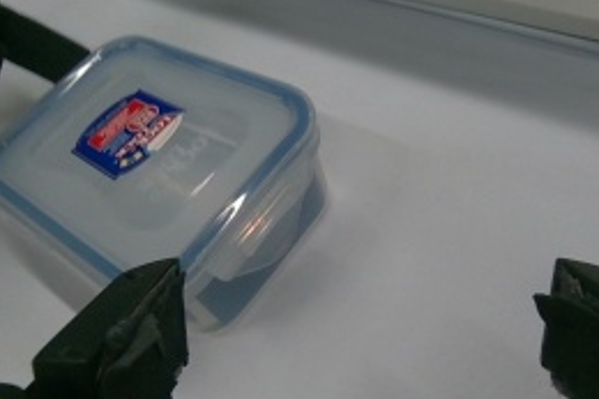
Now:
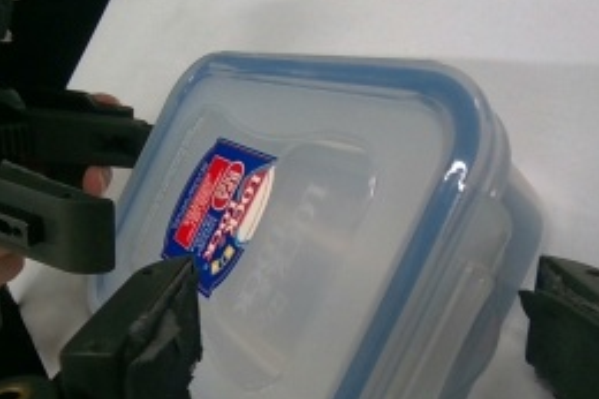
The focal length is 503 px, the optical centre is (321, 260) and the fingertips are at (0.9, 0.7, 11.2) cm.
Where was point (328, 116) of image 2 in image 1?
[224, 97]
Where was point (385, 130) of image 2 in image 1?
[259, 113]
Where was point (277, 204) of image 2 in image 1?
[181, 134]
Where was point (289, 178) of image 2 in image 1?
[191, 123]
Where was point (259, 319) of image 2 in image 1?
[155, 194]
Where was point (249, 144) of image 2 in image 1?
[164, 98]
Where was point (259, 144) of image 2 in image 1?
[171, 99]
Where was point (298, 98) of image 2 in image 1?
[205, 82]
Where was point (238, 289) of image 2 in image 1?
[142, 177]
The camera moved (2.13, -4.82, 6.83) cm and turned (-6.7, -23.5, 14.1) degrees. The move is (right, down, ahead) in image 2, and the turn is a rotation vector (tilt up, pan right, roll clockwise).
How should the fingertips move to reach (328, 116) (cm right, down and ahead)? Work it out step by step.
Match in image 1: (224, 97)
Lens distortion: small
With the camera's turn undone = (224, 97) rotated by (6.7, 23.5, -14.1) degrees = (385, 35)
Shift in y = 35 - 116 = -81 px
Pixels from centre = 35 - 260 = -225 px
Depth = (focal length * move down - pixels from centre * move ahead) / shift = (503 * (-4.82) - (-225) * 6.83) / (-81) = (-2424.46 - (-1536.75)) / (-81) = -887.71 / (-81) = 11.0 cm
Right of the camera = (x - centre x) * depth / focal length = (328 - 321) * 11.0 / 503 = 0.2 cm
Down from the camera = (y - centre y) * depth / focal length = (116 - 260) * 11.0 / 503 = -3.1 cm
Offset = (right, down, depth) - fingertips = (0.2, -3.1, 11.0) - (0.9, 0.7, 11.2) = (-0.7, -3.8, -0.2) cm
Between the fingers? no
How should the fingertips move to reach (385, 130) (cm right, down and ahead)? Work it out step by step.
Match in image 1: (259, 113)
Lens distortion: small
With the camera's turn undone = (259, 113) rotated by (6.7, 23.5, -14.1) degrees = (425, 37)
Shift in y = 37 - 130 = -93 px
Pixels from centre = 37 - 260 = -223 px
Depth = (focal length * move down - pixels from centre * move ahead) / shift = (503 * (-4.82) - (-223) * 6.83) / (-93) = (-2424.46 - (-1523.09)) / (-93) = -901.37 / (-93) = 9.7 cm
Right of the camera = (x - centre x) * depth / focal length = (385 - 321) * 9.7 / 503 = 1.2 cm
Down from the camera = (y - centre y) * depth / focal length = (130 - 260) * 9.7 / 503 = -2.5 cm
Offset = (right, down, depth) - fingertips = (1.2, -2.5, 9.7) - (0.9, 0.7, 11.2) = (0.3, -3.2, -1.5) cm
Between the fingers? no
